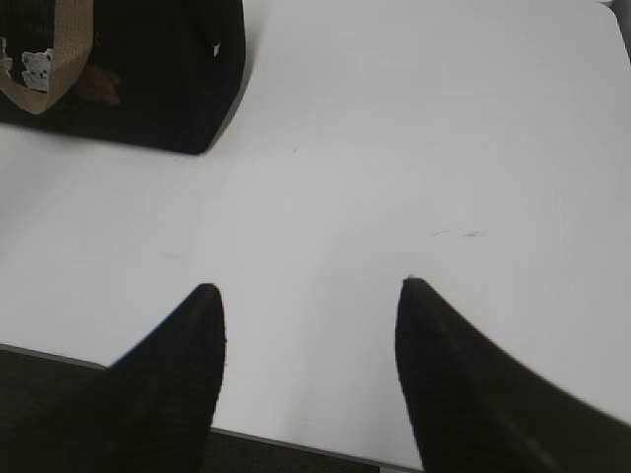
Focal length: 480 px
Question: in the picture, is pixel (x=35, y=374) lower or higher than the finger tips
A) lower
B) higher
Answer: A) lower

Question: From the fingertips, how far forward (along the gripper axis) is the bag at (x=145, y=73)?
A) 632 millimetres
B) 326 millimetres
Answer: B) 326 millimetres

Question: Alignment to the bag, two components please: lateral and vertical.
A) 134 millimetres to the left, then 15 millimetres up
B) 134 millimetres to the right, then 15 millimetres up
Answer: A) 134 millimetres to the left, then 15 millimetres up

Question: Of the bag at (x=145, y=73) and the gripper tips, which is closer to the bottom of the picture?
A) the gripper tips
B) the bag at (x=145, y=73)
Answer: A) the gripper tips

